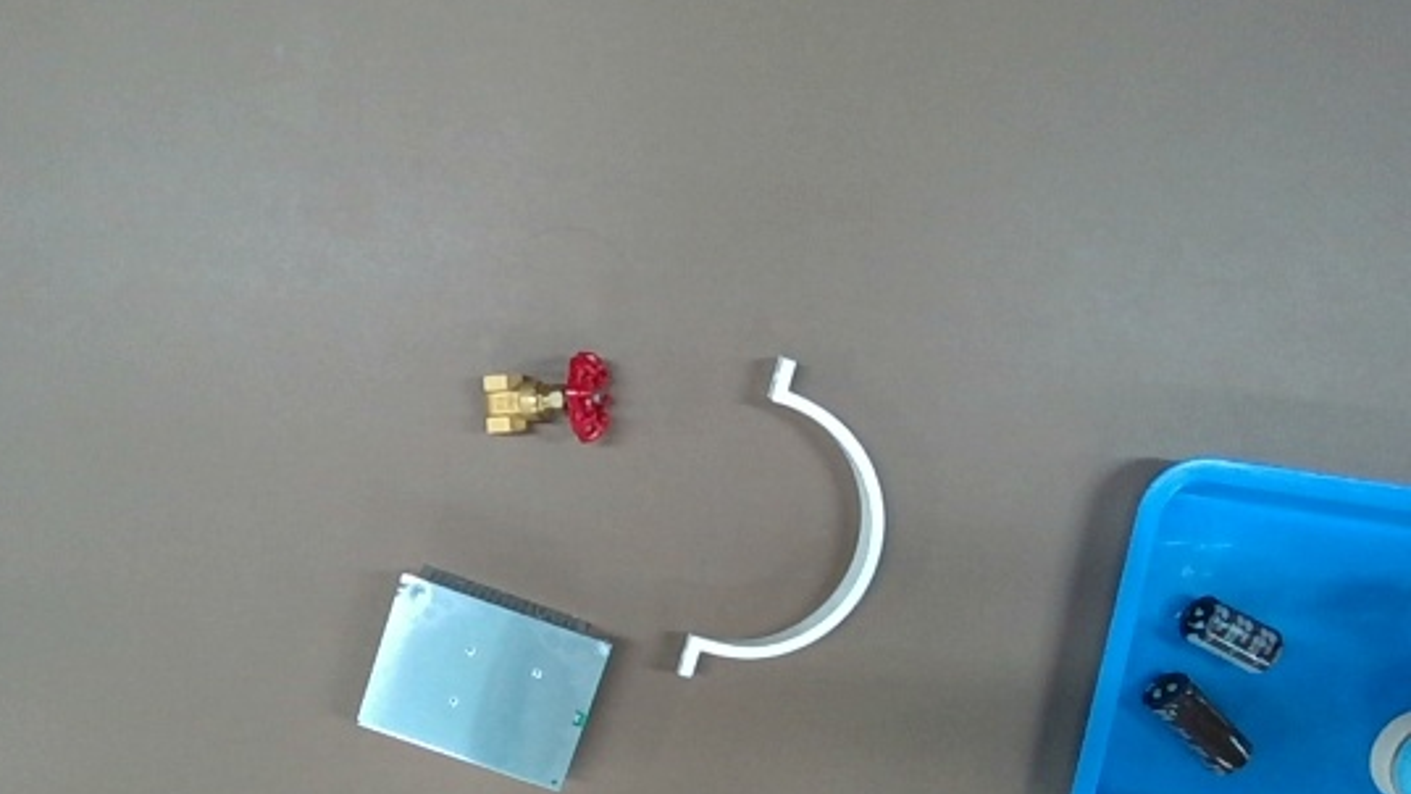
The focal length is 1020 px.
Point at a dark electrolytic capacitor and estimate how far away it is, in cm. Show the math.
Location: (1175, 695)
Endpoints: (1155, 678), (1242, 766)
Apparent size = sqrt((1242 - 1155)^2 + (766 - 678)^2) = 124 px
Physical size ≈ 7.1 cm
Distance from the camera = focal length * physical size / apparent size = 1020 * 7.1 / 124 = 58.4 cm
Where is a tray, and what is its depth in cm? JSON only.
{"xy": [1296, 548], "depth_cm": 61.1}
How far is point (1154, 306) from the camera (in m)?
0.596
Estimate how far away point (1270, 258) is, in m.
0.589
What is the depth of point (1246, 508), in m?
0.609
